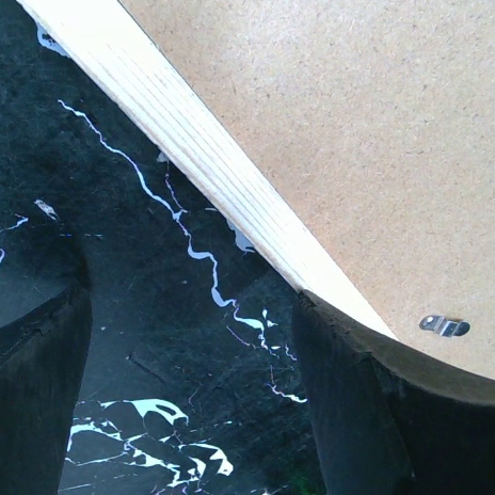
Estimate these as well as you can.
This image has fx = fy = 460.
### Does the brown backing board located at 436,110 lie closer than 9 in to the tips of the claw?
yep

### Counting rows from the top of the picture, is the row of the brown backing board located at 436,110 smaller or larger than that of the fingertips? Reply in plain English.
The row number is smaller for the brown backing board located at 436,110.

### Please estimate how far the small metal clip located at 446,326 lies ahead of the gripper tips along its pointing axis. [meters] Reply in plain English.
The approach depth from the fingertips to the small metal clip located at 446,326 is about 0.013 m.

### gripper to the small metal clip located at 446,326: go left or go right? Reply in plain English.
To grasp the small metal clip located at 446,326, the jaws have to slide right.

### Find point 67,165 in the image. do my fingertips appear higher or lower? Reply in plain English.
The fingertips are lower in the image.

